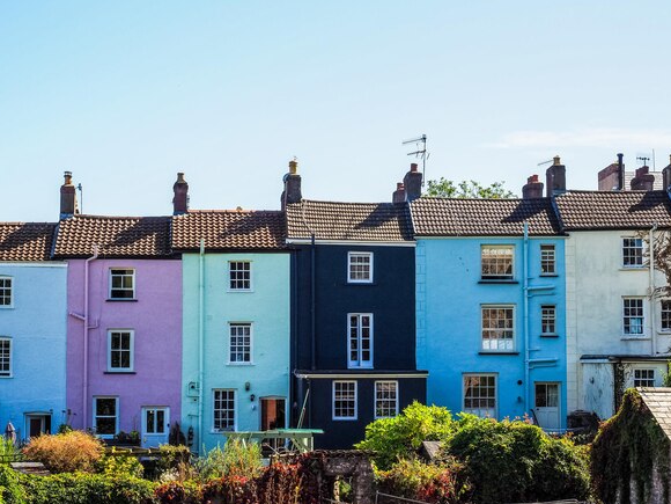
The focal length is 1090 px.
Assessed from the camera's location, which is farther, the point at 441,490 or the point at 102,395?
the point at 102,395

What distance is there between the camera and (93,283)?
42.8m

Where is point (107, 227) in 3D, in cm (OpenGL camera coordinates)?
(-924, 98, -4413)

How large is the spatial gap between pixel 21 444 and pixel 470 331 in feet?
58.0

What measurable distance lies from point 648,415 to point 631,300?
18396 millimetres

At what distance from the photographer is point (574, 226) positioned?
43.8m

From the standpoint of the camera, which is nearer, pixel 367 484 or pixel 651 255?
pixel 367 484

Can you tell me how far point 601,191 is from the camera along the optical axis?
45452 mm

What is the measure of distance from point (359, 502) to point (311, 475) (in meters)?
1.39

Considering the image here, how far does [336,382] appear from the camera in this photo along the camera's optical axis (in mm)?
41687

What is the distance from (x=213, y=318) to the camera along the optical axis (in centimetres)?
4289

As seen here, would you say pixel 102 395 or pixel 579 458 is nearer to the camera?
pixel 579 458

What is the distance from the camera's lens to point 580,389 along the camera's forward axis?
43373 mm

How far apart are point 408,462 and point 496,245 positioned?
15856mm

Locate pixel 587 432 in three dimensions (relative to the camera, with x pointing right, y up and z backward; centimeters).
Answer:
(943, -677, -4109)

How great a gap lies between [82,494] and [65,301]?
1633 centimetres

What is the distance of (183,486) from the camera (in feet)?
91.7

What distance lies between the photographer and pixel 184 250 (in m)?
42.8

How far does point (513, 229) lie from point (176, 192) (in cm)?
1379

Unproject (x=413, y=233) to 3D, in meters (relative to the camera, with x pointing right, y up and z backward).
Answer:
(3.11, 0.74, -43.63)

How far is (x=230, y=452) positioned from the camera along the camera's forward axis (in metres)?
30.3
